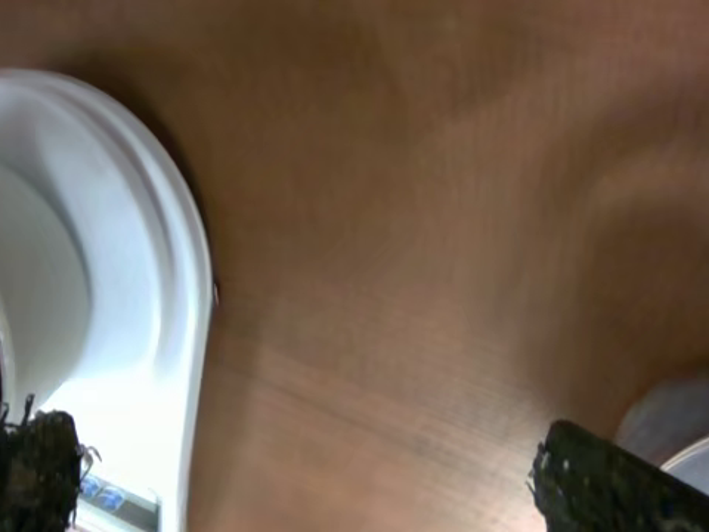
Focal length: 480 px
Operator: What's the z-distance of the spot at pixel (569, 93) from the camera?
(1) 15.4 cm (2) 1.9 cm (3) 7.7 cm (4) 3.8 cm
Robot: (1)
Operator: I'd like to know the distance between the spot at pixel (569, 93) and the spot at pixel (257, 241).
(1) 39.9 cm (2) 12.0 cm (3) 21.9 cm
Robot: (2)
Operator: Estimate the distance from the camera to the spot at pixel (367, 113).
(1) 16.9 cm (2) 8.3 cm
Robot: (1)
Operator: camera to the spot at pixel (370, 330) distance pls
(1) 18.9 cm (2) 35.1 cm
Robot: (1)
Operator: Tell me the distance from the viewpoint to the spot at pixel (652, 377).
(1) 8.5 cm (2) 17.0 cm
Robot: (2)
Operator: Estimate the distance from the camera to the spot at pixel (269, 107).
(1) 10.3 cm (2) 17.6 cm
Robot: (2)
